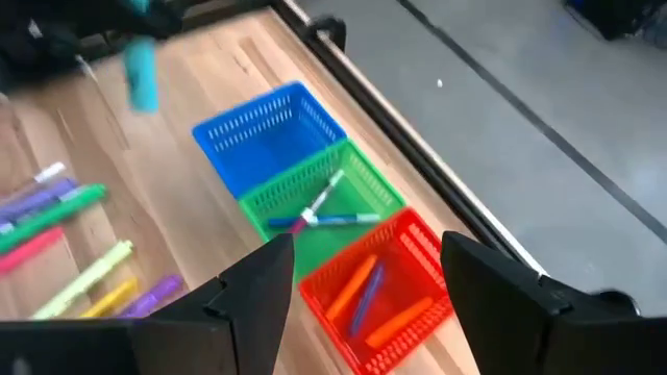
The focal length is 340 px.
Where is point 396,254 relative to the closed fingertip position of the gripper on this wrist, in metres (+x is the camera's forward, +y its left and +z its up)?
(0.296, -0.058, -0.060)

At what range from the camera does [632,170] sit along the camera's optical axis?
162.6cm

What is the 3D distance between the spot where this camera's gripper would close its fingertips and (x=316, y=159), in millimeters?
293

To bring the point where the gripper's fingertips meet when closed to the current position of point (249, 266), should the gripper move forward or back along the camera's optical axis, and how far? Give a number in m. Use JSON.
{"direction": "back", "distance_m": 0.028}

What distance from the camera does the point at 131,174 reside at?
1.382 feet

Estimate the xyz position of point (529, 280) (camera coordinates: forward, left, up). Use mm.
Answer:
(71, -40, -19)

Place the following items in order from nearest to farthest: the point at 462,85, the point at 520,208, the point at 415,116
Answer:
the point at 520,208 < the point at 415,116 < the point at 462,85

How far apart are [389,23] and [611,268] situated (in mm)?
1643

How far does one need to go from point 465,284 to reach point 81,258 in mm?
424

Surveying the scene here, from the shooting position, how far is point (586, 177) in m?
1.576

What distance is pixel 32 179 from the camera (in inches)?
15.80

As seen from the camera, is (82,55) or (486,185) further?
(486,185)

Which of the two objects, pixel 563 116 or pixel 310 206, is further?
pixel 563 116

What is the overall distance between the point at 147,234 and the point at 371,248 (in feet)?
0.847

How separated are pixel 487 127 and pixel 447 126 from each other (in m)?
0.206

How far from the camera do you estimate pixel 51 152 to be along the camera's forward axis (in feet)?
1.384

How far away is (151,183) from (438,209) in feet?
1.199

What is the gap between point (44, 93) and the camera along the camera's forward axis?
462 millimetres

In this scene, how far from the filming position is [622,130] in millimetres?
1749

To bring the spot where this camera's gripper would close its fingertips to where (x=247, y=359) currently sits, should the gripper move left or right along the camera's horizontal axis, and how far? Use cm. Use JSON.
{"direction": "left", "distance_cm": 2.9}

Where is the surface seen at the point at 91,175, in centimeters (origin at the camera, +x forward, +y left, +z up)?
(41.4, 30.6, 1.7)

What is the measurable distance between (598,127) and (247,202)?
2.020m

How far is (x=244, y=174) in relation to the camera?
1.433ft

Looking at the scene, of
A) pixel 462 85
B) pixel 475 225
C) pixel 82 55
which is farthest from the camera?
pixel 462 85

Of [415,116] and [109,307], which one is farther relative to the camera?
[415,116]

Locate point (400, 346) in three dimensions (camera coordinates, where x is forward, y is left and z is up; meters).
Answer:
(0.329, -0.060, -0.153)

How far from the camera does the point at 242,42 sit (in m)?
0.554
